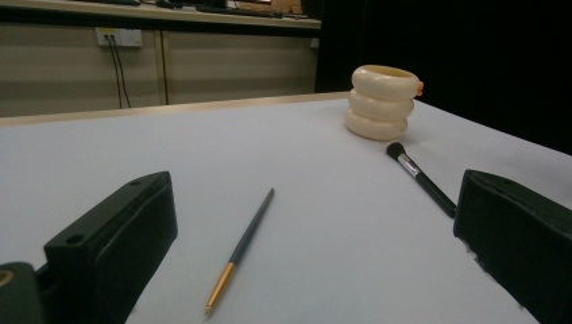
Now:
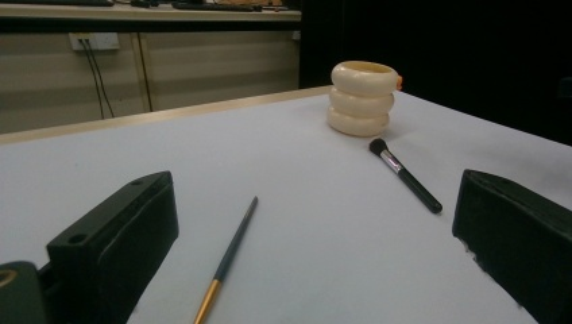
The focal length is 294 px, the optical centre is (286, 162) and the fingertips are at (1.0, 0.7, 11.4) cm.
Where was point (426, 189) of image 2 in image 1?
[444, 193]
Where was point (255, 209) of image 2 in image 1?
[271, 201]
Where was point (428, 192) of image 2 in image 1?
[446, 196]
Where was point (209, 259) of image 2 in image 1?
[222, 247]
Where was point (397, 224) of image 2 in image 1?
[413, 225]
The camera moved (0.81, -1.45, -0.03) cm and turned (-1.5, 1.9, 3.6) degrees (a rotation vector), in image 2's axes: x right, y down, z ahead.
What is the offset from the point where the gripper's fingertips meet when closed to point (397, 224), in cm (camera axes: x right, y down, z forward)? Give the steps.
Same point in image 1: (413, 225)
Lens distortion: small
Without the rotation = (413, 225) rotated by (1.5, -1.9, -3.6) degrees = (404, 209)
Disparity in y = 209 − 224 = -15 px
Pixels from centre = 209 − 162 = 47 px
Depth = (focal length × move down − pixels from centre × move ahead) / disparity = (294 × (-1.45) − 47 × (-0.03)) / (-15) = (-426.3 − (-1.41)) / (-15) = -424.89 / (-15) = 28.3 cm
Right of the camera = (x − centre x) × depth / focal length = (397 − 286) × 28.3 / 294 = 10.7 cm
Down from the camera = (y − centre y) × depth / focal length = (224 − 162) × 28.3 / 294 = 6.0 cm
From the fingertips = (right, down, depth) − fingertips = (10.7, 6.0, 28.3) − (1.0, 0.7, 11.4) = (9.7, 5.3, 16.9) cm
Between the fingers? no
